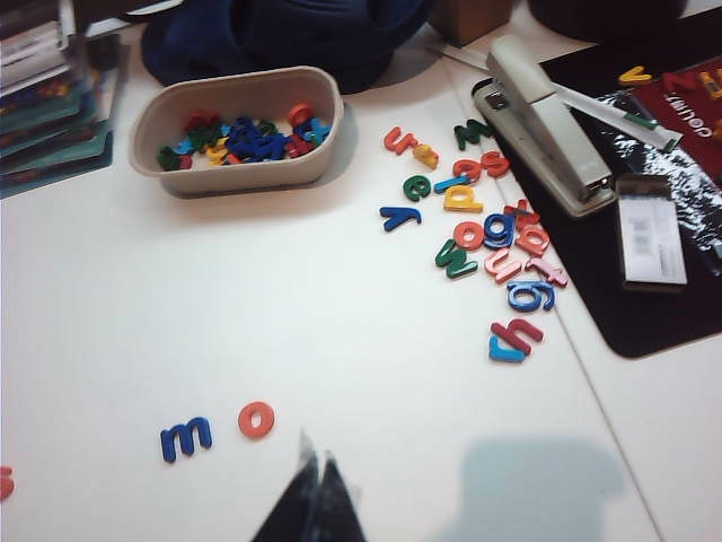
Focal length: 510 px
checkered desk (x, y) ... checkered desk not visible
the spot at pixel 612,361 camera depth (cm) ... 34.0
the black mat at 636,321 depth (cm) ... 34.8
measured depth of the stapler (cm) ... 39.0
